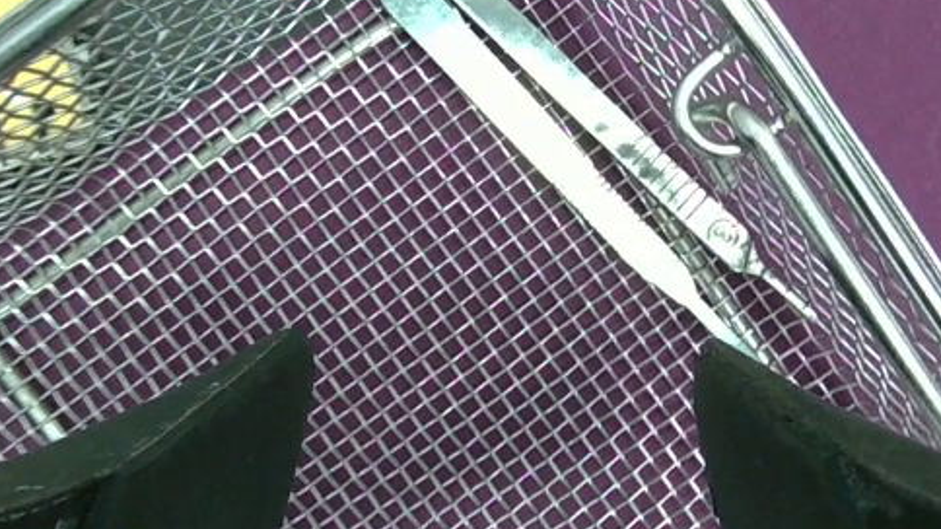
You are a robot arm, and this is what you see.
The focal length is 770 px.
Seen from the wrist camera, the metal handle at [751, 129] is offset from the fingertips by 4.1 cm to the right.
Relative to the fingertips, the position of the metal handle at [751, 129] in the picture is higher.
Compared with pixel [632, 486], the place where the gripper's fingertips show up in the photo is higher.
